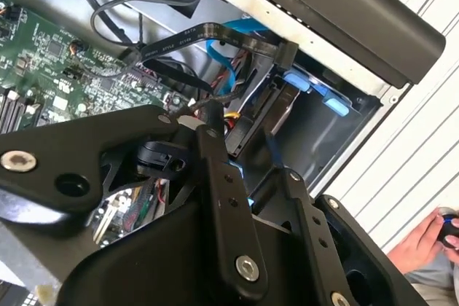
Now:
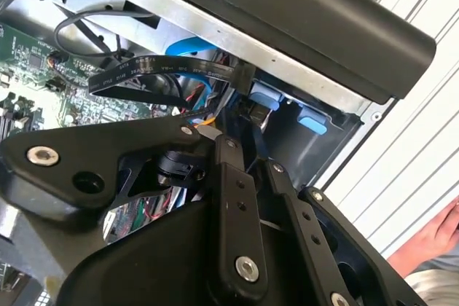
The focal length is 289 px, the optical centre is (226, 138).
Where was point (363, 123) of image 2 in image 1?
[382, 105]
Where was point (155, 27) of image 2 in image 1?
[189, 16]
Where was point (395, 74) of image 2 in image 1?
[412, 62]
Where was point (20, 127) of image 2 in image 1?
[32, 112]
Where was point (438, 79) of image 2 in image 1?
[426, 91]
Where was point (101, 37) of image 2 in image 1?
[122, 30]
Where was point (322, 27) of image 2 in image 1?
[355, 15]
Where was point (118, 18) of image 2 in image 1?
[154, 6]
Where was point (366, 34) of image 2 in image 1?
[390, 25]
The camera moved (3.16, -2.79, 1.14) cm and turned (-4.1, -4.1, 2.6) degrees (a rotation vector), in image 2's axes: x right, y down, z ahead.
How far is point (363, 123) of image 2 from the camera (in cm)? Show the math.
Match in image 1: (382, 105)
Lens distortion: small
Corrected for the turn = (382, 105) rotated by (4.1, 4.1, -2.6) degrees = (410, 74)
Disparity in y = 74 − 123 = -49 px
Pixels from centre = 74 − 138 = -64 px
Depth = (focal length × move down − pixels from centre × move ahead) / disparity = (289 × (-2.79) − (-64) × 1.14) / (-49) = (-806.31 − (-72.96)) / (-49) = -733.35 / (-49) = 15.0 cm
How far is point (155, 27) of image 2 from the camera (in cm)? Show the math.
Match in image 1: (189, 16)
Lens distortion: small
Corrected for the turn = (189, 16) rotated by (4.1, 4.1, -2.6) degrees = (203, -7)
Disparity in x = 203 − 155 = 48 px
Pixels from centre = 203 − 226 = -23 px
Depth = (focal length × move right − pixels from centre × move ahead) / disparity = (289 × 3.16 − (-23) × 1.14) / 48 = (913.24 − (-26.22)) / 48 = 939.46 / 48 = 19.6 cm
